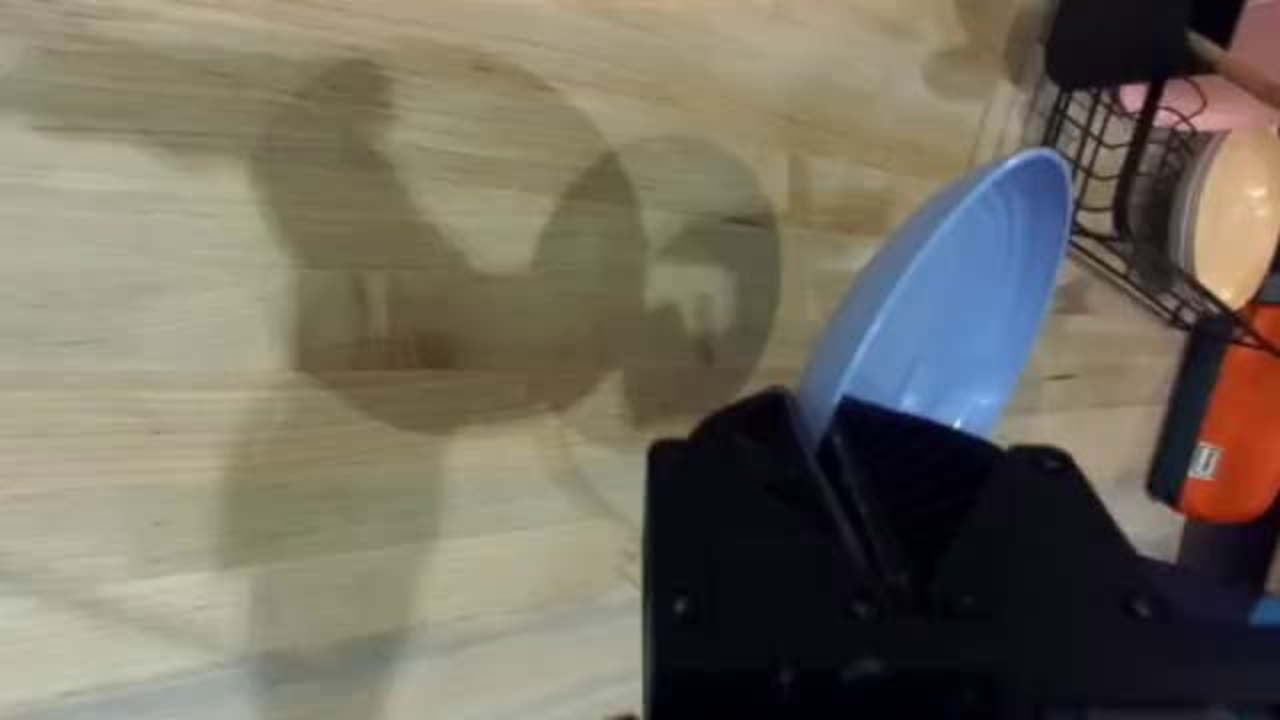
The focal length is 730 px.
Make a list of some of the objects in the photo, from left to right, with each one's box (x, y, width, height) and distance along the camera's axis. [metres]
- black wire dish rack: [1030, 78, 250, 278], 0.497 m
- beige bowl: [1174, 128, 106, 180], 0.712 m

